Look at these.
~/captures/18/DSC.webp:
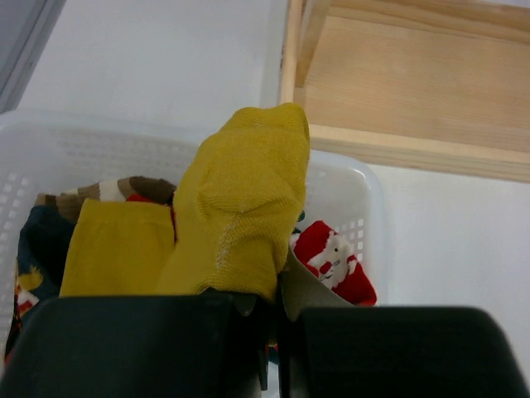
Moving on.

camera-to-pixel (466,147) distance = 366 mm
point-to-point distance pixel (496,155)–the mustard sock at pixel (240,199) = 389 mm
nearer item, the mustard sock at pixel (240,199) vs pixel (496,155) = the mustard sock at pixel (240,199)
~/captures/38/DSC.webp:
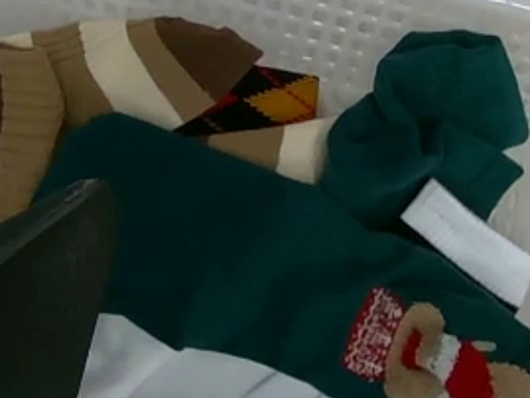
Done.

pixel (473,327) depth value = 333 mm
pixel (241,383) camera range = 354 mm
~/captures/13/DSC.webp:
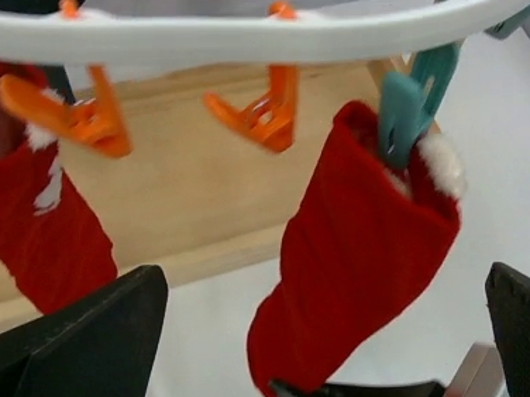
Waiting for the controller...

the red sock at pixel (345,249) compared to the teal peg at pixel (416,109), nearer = the teal peg
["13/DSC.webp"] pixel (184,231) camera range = 615 mm
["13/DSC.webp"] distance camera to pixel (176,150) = 661 mm
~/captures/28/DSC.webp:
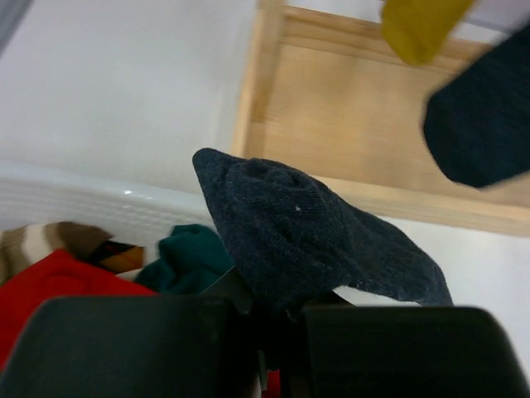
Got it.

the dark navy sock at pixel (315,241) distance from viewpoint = 97 mm
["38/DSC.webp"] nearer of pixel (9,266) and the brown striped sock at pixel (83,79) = pixel (9,266)
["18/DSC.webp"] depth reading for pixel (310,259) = 283 mm
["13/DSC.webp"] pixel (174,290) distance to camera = 586 mm
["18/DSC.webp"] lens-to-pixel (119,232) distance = 244 mm
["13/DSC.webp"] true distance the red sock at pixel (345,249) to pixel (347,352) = 75 mm
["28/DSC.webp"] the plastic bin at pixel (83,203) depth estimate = 269 mm
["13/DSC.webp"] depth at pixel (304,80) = 721 mm
